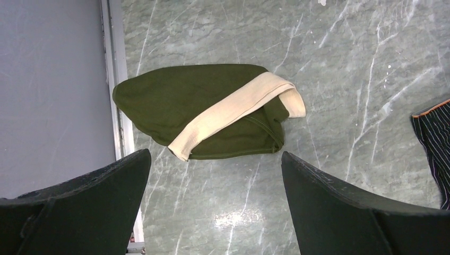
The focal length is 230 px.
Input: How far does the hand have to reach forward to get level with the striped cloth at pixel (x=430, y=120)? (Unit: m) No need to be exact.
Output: About 0.13 m
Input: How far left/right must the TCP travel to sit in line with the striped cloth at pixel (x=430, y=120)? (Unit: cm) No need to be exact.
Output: Right: 29 cm
